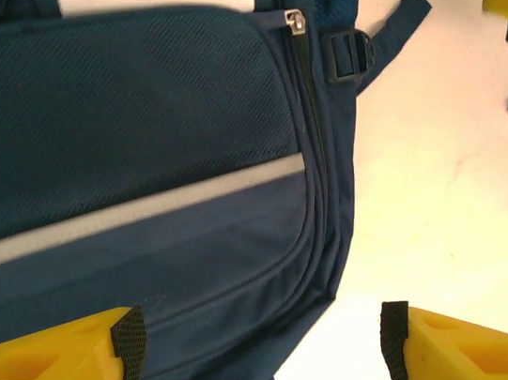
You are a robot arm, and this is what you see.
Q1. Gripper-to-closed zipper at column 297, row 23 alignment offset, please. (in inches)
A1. Go 0.9 inches to the right and 2.6 inches up.

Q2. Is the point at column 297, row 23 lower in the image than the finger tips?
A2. No.

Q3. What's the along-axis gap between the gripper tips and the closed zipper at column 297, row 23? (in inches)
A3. 7.0 inches more.

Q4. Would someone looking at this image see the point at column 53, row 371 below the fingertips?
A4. Yes.

